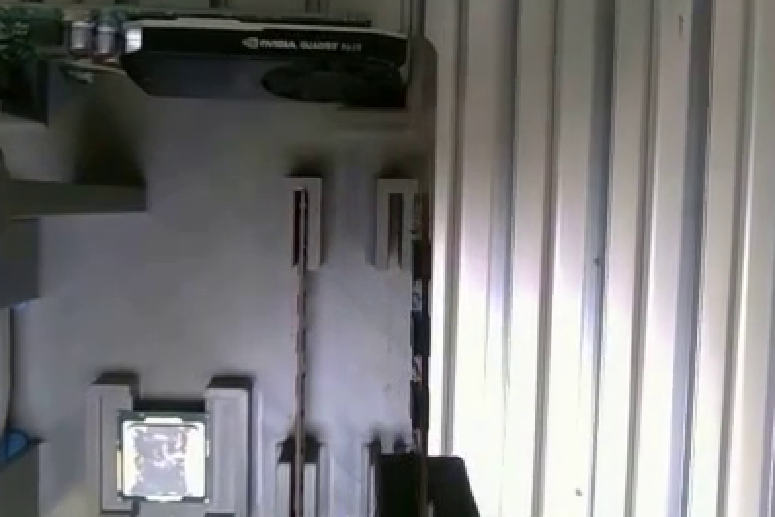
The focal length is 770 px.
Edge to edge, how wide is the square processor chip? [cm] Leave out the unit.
3.4
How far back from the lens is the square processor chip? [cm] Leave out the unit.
30.5
